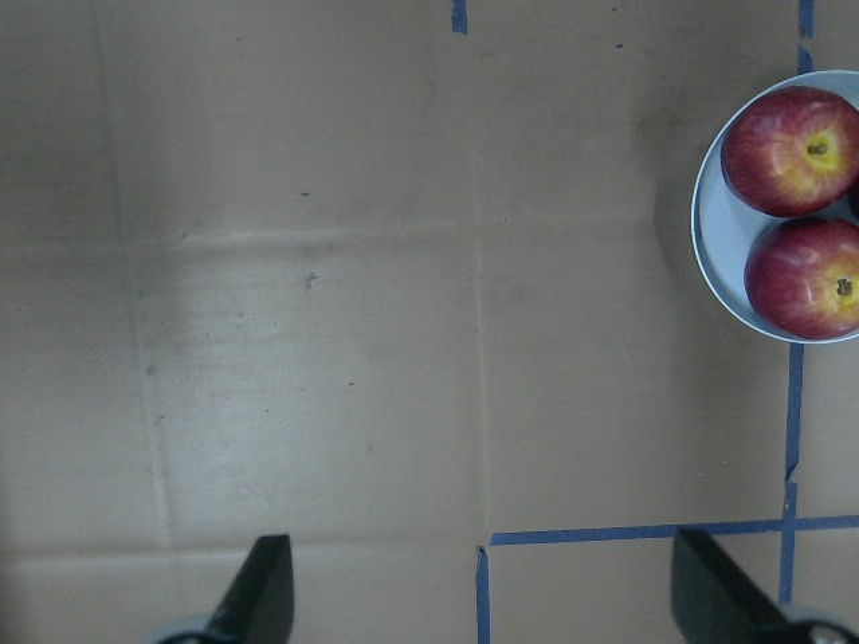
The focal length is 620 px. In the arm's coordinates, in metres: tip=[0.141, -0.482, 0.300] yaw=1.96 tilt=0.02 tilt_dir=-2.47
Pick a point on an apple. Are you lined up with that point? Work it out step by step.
Apple: at (792, 146)
Where the gripper would land: (454, 366)
Gap right in the picture ≈ 0.200 m
Gap up in the picture ≈ 0.140 m
Picture right, in the arm's axes = (cos(yaw), sin(yaw)) = (cos(1.96), sin(1.96)) = (-0.379, 0.925)
Picture up, in the arm's axes = (-sin(yaw), cos(yaw)) = (-0.925, -0.379)
Move = gap right × picture right + gap up × picture up = 0.200 × (-0.379, 0.925) + 0.140 × (-0.925, -0.379) = (-0.205, 0.132) m
Target = tip + move = (0.141, -0.482) + (-0.205, 0.132) = (-0.064, -0.350) m
Length of the move = √((-0.205)² + 0.132²) = 0.244 m
Lined up (within 0.02 m)? 0.244 ≥ 0.02, so no
